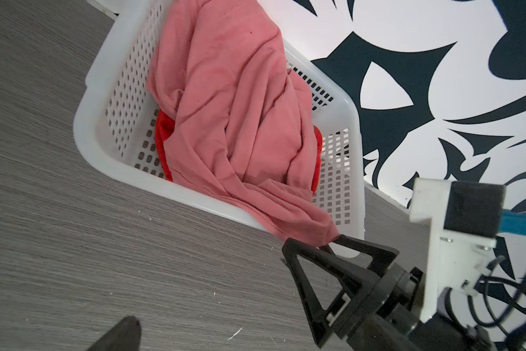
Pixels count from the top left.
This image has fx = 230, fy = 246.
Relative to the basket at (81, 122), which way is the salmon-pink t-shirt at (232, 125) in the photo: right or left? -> right
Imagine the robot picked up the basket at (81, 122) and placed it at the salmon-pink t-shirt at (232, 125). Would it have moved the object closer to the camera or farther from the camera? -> farther
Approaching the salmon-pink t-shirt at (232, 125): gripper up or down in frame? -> up
